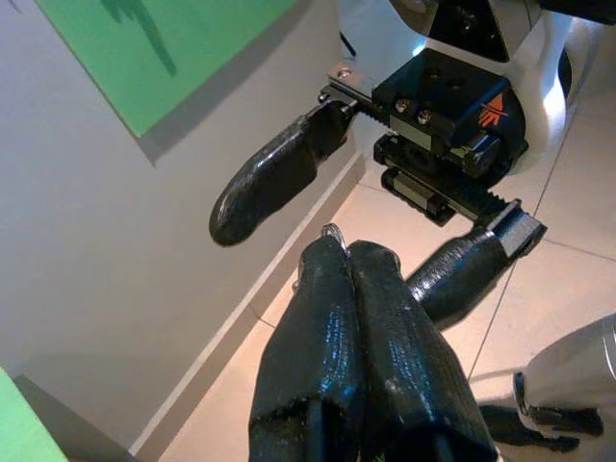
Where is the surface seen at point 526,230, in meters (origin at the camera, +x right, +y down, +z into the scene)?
(0.074, 0.000, 0.135)

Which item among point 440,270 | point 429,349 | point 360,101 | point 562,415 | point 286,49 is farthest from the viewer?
point 286,49

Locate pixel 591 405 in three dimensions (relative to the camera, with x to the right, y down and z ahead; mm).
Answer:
(300, 187, 420)

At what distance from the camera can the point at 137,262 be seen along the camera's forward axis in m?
0.687

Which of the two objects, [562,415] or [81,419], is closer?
[562,415]

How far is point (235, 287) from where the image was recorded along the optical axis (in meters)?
0.929

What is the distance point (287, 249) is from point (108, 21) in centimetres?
65.7

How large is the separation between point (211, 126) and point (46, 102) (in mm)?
278

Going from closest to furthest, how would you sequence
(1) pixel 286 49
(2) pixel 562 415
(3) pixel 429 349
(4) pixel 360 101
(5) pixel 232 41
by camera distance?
(3) pixel 429 349
(4) pixel 360 101
(2) pixel 562 415
(5) pixel 232 41
(1) pixel 286 49

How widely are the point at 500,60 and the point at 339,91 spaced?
6.6 centimetres

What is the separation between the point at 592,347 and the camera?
1.329ft

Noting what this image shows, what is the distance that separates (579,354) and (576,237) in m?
0.648

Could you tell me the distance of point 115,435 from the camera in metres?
0.774

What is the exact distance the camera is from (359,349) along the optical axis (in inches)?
2.45

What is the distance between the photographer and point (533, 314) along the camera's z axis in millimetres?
888

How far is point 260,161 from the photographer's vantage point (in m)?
0.160

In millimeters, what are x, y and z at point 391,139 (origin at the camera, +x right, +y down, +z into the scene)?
(36, -41, 176)

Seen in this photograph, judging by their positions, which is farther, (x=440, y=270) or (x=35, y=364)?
(x=35, y=364)

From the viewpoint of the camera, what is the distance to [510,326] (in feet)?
2.899

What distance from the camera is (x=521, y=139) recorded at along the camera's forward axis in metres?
0.143

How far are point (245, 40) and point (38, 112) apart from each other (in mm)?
374

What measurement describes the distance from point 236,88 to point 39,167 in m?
0.363
